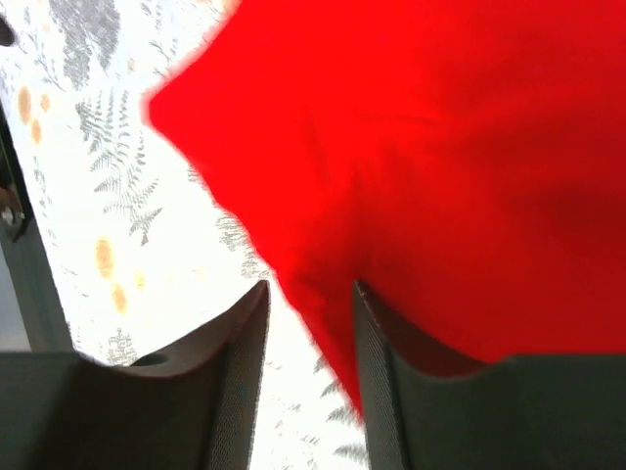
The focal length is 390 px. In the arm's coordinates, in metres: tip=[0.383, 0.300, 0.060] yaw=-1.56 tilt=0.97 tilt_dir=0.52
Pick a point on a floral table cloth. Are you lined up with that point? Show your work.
Floral table cloth: at (149, 259)
Where the gripper would land if it went straight down: (329, 283)
Error right in the image ~ -0.182 m
Error up in the image ~ -0.007 m (measured parallel to the ground, though from here the point appears above the landing spot)
Image right, in the arm's axes = (cos(yaw), sin(yaw)) = (cos(-1.56), sin(-1.56)) = (0.011, -1.000)
Image up, in the arm's axes = (-sin(yaw), cos(yaw)) = (1.000, 0.011)
Move = error right * image right + error up * image up = -0.182 * (0.011, -1.000) + (-0.007) * (1.000, 0.011) = (-0.009, 0.182) m
Goal = tip + move = (0.383, 0.300) + (-0.009, 0.182) = (0.374, 0.482) m
Distance to move = sqrt((-0.009)**2 + 0.182**2) = 0.182 m
Lined up (within 0.02 m)? 0.182 >= 0.02, so no
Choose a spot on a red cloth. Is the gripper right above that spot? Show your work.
Red cloth: at (423, 149)
Where the gripper would land if it went straight down: (329, 283)
Error right in the image ~ 0.040 m
Error up in the image ~ 0.052 m
Image right, in the arm's axes = (cos(yaw), sin(yaw)) = (cos(-1.56), sin(-1.56)) = (0.011, -1.000)
Image up, in the arm's axes = (-sin(yaw), cos(yaw)) = (1.000, 0.011)
Move = error right * image right + error up * image up = 0.040 * (0.011, -1.000) + 0.052 * (1.000, 0.011) = (0.052, -0.039) m
Goal = tip + move = (0.383, 0.300) + (0.052, -0.039) = (0.435, 0.261) m
Distance to move = sqrt(0.052**2 + (-0.039)**2) = 0.065 m
Lined up (within 0.02 m)? 0.065 >= 0.02, so no
